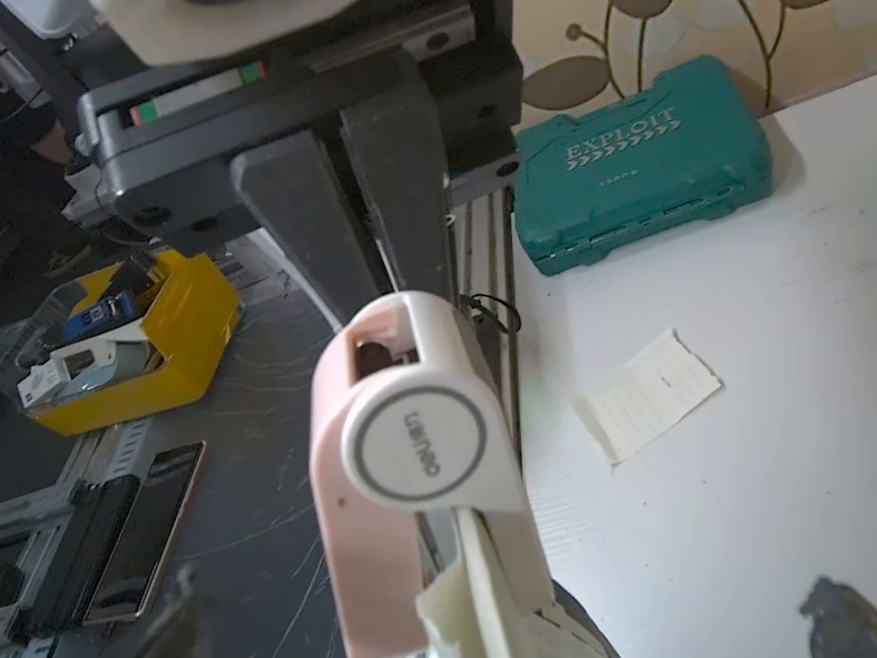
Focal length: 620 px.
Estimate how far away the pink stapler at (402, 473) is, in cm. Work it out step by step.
Real size ≈ 3.4 cm
Edge pixels: (314, 497), (515, 444)
Apparent size = √((515 - 314)² + (497 - 444)²) = 208 px
Distance = focal length · real size / apparent size = 620 · 3.4 / 208 = 10.1 cm
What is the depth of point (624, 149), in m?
0.614
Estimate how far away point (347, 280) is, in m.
0.152
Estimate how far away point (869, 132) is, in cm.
57.1
